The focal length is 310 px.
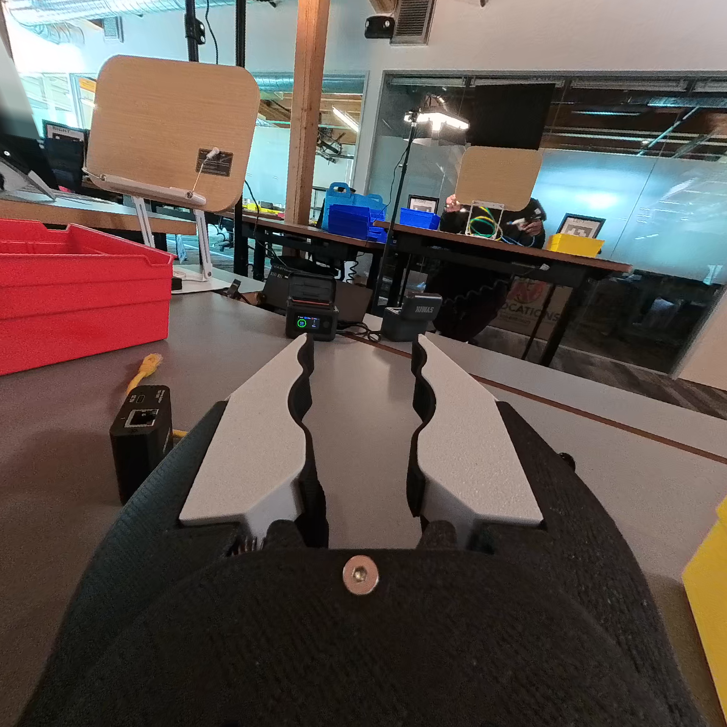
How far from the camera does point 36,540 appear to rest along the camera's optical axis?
0.496 ft

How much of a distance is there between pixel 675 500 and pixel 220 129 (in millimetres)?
784

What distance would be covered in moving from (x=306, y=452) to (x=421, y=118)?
1.80m

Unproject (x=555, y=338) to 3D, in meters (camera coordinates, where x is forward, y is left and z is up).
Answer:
(1.777, -1.117, 0.147)

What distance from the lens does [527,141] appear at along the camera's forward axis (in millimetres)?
1283

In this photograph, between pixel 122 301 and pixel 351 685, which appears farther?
pixel 122 301

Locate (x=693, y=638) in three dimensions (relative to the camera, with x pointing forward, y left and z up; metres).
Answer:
(0.164, -0.178, -0.148)

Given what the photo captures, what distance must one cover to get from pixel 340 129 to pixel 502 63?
1.95 metres

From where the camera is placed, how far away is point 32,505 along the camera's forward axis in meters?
0.17

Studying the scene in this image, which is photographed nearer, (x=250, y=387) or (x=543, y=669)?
(x=543, y=669)

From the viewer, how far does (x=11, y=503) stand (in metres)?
0.17

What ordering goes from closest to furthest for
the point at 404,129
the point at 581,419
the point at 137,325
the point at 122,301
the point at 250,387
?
the point at 250,387
the point at 122,301
the point at 137,325
the point at 581,419
the point at 404,129

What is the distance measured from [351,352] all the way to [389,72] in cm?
426.7

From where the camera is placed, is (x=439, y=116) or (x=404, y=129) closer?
(x=439, y=116)

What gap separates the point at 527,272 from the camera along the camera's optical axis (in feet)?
4.82

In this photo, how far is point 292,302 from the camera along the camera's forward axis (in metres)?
0.46

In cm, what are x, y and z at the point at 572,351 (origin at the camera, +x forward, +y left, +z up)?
(338.0, -231.4, 13.2)

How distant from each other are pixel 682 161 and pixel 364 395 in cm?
405.8

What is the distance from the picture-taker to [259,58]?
3.77m

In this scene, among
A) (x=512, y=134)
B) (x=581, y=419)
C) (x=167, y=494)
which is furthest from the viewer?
(x=512, y=134)

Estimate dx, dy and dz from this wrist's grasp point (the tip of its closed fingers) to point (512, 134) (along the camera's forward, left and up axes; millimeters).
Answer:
(1130, -627, 951)

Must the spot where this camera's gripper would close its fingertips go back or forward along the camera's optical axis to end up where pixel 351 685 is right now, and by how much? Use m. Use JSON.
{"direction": "back", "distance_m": 0.114}

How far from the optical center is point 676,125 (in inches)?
104.25

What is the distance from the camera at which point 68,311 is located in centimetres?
27.9

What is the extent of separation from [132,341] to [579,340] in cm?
408.5

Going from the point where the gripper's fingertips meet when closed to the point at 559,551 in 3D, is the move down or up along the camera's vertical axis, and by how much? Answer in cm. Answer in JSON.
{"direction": "down", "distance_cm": 4.8}

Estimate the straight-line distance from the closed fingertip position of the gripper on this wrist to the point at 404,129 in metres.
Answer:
4.33
